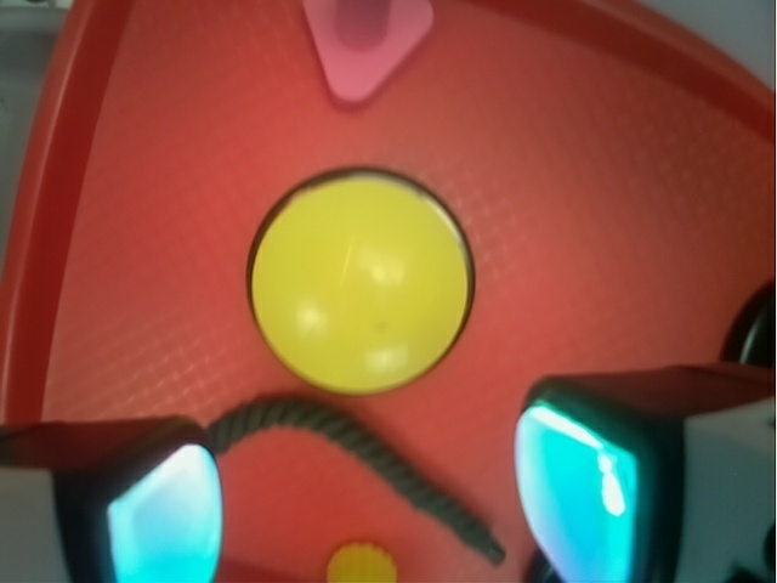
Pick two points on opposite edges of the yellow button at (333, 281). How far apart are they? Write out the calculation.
True span ≈ 7.2 cm
Edge pixels: (249, 281), (472, 281)
Apparent span = 472 - 249 = 223 px
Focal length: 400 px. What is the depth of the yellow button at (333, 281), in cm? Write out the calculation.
Distance from the camera = focal length · true span / apparent span = 400 · 7.2 / 223 = 12.9 cm
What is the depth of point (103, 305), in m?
0.16
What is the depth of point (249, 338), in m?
0.16
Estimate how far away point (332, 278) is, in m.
0.13
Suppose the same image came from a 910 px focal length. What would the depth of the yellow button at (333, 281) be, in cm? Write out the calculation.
Distance from the camera = focal length · true span / apparent span = 910 · 7.2 / 223 = 29.4 cm
